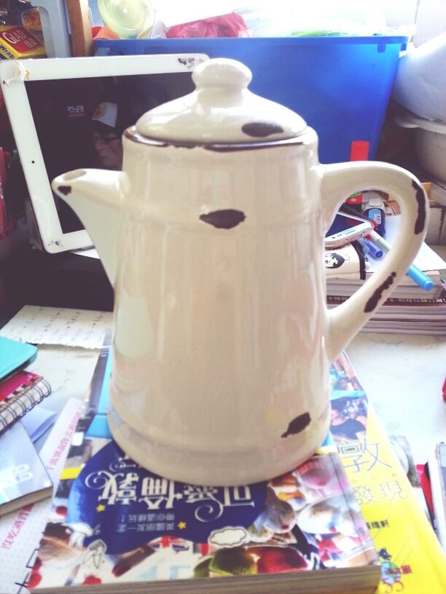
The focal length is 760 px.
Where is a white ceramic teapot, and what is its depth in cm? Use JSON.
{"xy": [227, 280], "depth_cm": 42.2}
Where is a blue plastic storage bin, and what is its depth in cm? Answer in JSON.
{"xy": [304, 79], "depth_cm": 79.2}
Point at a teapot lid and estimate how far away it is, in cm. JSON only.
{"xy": [221, 111], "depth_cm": 42.2}
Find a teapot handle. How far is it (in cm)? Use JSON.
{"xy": [398, 253], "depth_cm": 47.6}
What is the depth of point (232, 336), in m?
0.429
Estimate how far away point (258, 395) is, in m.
0.443
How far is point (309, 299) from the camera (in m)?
0.447
